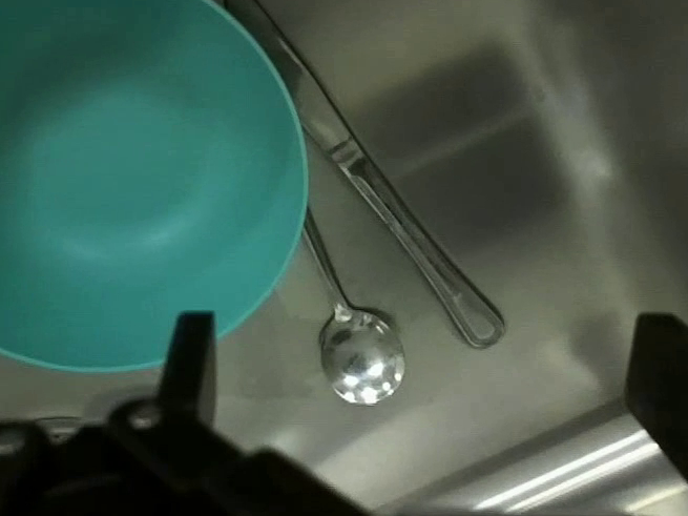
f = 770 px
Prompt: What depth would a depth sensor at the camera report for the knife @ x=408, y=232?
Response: approximately 38.9 centimetres

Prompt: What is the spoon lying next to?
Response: The knife and the bowl

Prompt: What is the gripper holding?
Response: Nothing, it's empty

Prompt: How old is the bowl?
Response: Can't tell from the photo

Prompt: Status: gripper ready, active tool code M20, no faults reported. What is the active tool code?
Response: The active tool code is M20.

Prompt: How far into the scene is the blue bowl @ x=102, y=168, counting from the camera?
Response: approximately 35.4 centimetres

